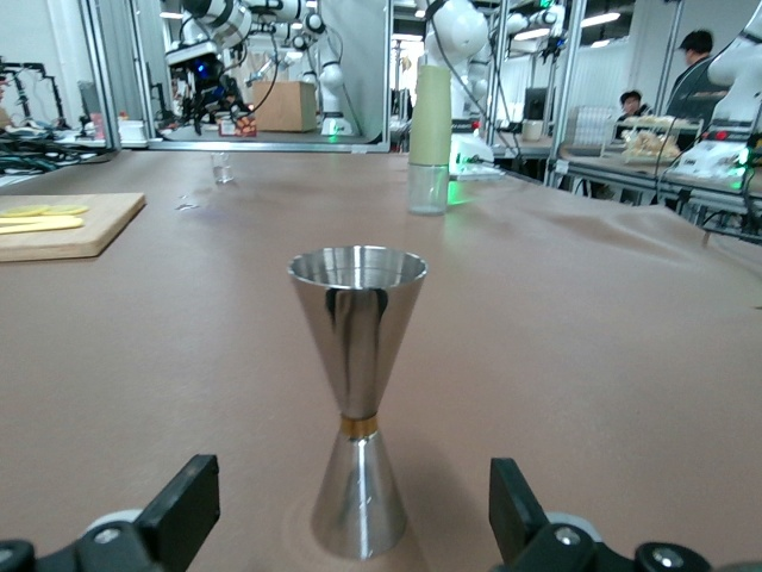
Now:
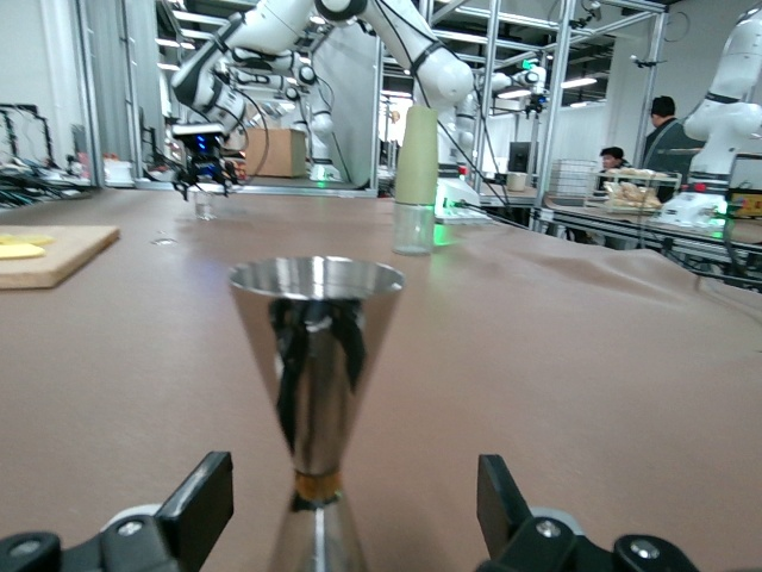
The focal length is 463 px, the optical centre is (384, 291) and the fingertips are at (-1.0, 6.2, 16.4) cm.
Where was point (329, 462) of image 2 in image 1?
[367, 407]
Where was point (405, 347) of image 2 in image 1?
[423, 307]
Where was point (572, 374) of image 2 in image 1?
[576, 331]
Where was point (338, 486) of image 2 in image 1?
[375, 428]
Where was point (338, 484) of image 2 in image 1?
[375, 426]
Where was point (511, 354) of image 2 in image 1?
[520, 313]
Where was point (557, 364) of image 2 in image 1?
[563, 321]
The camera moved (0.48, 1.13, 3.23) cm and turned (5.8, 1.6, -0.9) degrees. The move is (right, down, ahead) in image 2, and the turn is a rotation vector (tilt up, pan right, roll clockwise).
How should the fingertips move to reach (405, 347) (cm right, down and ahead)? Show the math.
In image 1: (423, 307)
Lens distortion: small
Corrected for the turn = (423, 307) rotated by (-5.8, -1.6, 0.9) degrees = (410, 355)
Parallax in y = 355 - 347 = 8 px, too small to triangulate
Estimated depth ≈ 38.3 cm
Right of the camera = (x - centre x) × depth / focal length = (405 - 384) × 38.3 / 463 = 1.7 cm
Down from the camera = (y - centre y) × depth / focal length = (347 - 291) × 38.3 / 463 = 4.6 cm
From the fingertips = (right, down, depth) - fingertips = (1.7, 4.6, 38.3) - (-1.0, 6.2, 16.4) = (2.7, -1.6, 21.9) cm
Between the fingers? no
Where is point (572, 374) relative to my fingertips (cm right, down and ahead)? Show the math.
In image 1: (576, 331)
Lens distortion: small
Corrected for the turn = (576, 331) rotated by (-5.8, -1.6, 0.9) degrees = (563, 381)
Parallax in x = 563 - 572 = -9 px, too small to triangulate
Estimated depth ≈ 34.7 cm
Right of the camera = (x - centre x) × depth / focal length = (572 - 384) × 34.7 / 463 = 14.1 cm
Down from the camera = (y - centre y) × depth / focal length = (374 - 291) × 34.7 / 463 = 6.2 cm
From the fingertips = (right, down, depth) - fingertips = (14.1, 6.2, 34.7) - (-1.0, 6.2, 16.4) = (15.1, 0.0, 18.3) cm
Between the fingers? no
